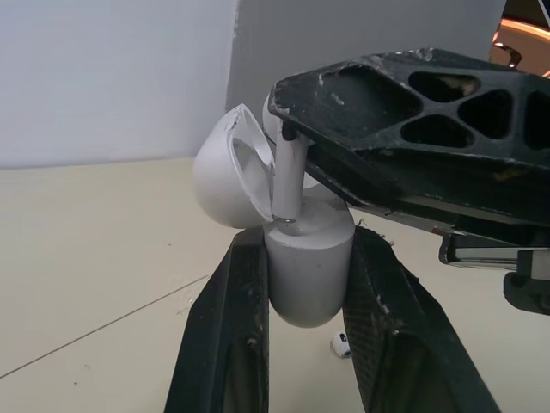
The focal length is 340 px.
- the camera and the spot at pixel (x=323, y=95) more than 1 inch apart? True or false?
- true
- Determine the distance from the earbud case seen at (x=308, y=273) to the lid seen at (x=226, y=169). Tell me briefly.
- Best guess: 1.1 inches.
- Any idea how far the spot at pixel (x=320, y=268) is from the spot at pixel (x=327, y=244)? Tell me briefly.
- 0.2 inches or so.
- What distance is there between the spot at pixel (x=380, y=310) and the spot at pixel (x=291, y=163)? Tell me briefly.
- That's roughly 1.3 inches.
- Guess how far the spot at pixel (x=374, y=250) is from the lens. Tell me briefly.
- 2.9 inches or so.
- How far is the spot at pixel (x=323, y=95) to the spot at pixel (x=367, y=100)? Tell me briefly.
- Best guess: 0.3 inches.
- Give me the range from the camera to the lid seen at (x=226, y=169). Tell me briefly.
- I'd say 2.8 inches.
